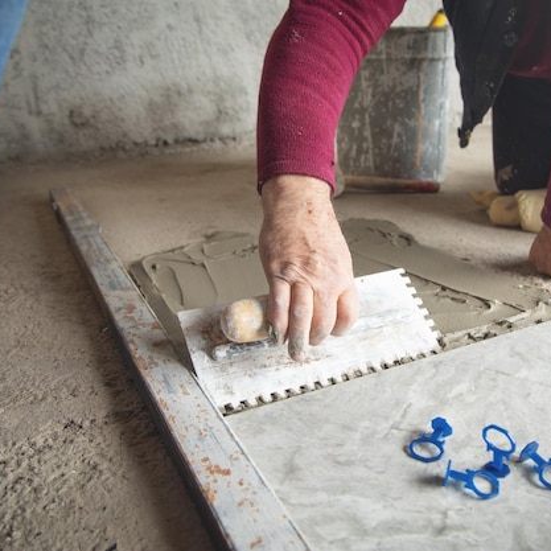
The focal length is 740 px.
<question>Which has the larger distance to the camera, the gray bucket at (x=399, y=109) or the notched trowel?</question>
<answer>The gray bucket</answer>
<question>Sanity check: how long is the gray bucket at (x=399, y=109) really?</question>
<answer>11.6 in</answer>
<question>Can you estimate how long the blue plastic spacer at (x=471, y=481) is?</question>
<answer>2.0 in</answer>
